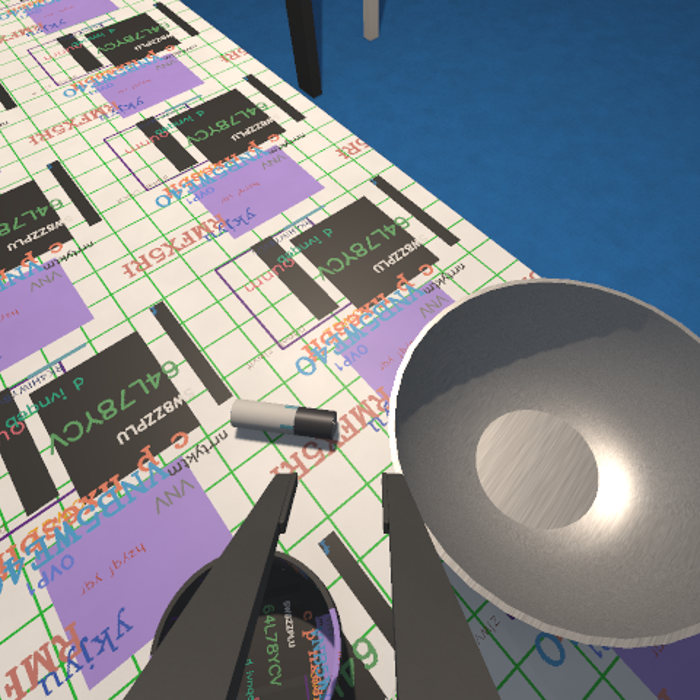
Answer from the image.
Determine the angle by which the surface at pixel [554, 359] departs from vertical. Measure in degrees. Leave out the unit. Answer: 41
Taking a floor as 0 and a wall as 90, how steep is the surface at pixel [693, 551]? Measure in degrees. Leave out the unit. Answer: 60
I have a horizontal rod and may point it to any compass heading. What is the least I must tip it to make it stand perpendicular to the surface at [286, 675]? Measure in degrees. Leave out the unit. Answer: 90
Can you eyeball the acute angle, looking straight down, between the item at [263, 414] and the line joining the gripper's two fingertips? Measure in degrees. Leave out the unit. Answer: 8
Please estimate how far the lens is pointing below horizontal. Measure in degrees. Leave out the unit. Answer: 60
